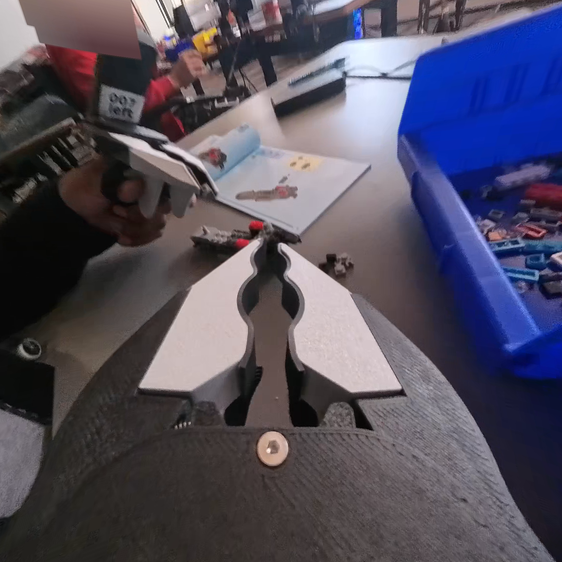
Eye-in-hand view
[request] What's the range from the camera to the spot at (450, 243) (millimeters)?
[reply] Estimated at 148 mm.
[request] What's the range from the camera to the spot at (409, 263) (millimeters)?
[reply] Estimated at 204 mm.
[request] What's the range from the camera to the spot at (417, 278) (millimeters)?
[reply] Estimated at 194 mm.
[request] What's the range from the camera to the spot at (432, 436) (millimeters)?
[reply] Estimated at 60 mm.
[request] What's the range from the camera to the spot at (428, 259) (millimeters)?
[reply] Estimated at 201 mm.
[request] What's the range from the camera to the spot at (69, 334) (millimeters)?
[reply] Estimated at 271 mm.
